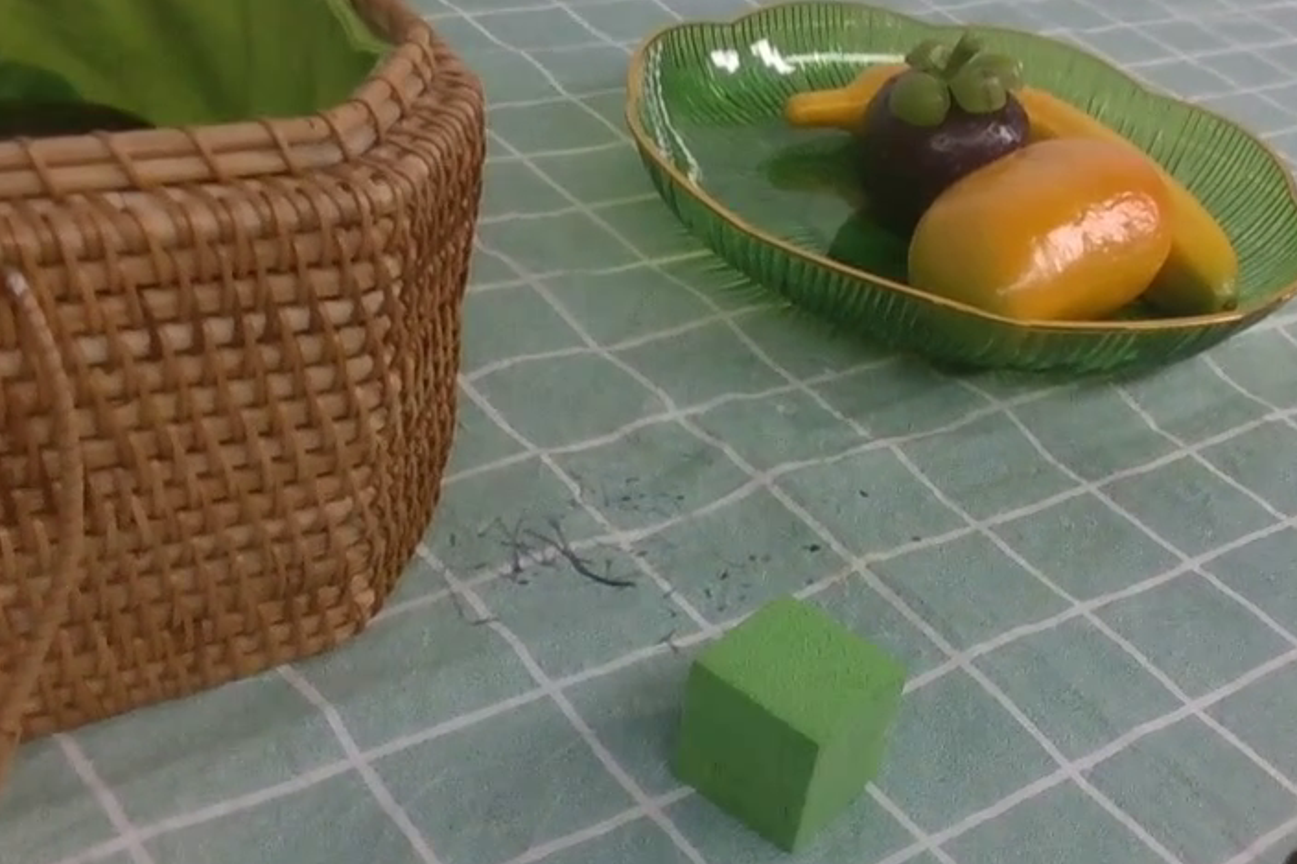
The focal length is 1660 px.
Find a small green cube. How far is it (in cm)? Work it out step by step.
Position in the image: (791, 699)
Edges: (724, 809), (845, 628)
Size in the image = √((845 − 724)² + (809 − 628)²) = 218 px
Actual size ≈ 4.7 cm
Distance = focal length × actual size / size in the image = 1660 × 4.7 / 218 = 35.8 cm
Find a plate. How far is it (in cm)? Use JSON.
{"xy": [750, 174], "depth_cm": 61.8}
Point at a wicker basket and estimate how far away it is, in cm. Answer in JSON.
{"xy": [4, 400], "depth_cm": 29.1}
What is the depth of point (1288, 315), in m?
0.612
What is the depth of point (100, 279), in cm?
28.9
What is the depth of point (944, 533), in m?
0.461
